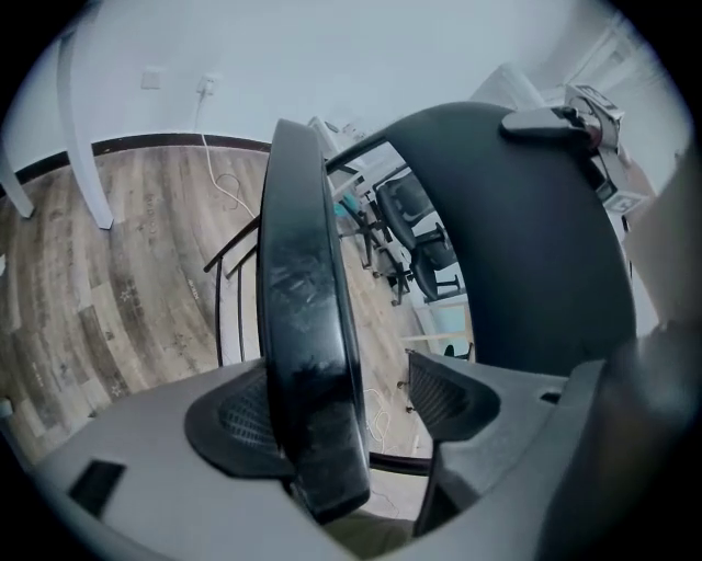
<question>Is the spot at 234,361 out past 100 cm from the camera?
(A) No
(B) Yes</question>
<answer>(A) No</answer>
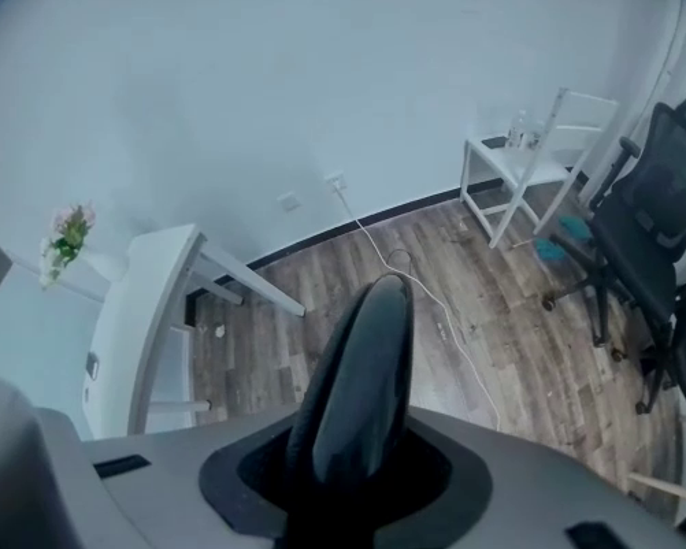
<question>Is the spot at 337,122 out past 200 cm from the camera?
(A) Yes
(B) No</question>
<answer>(B) No</answer>
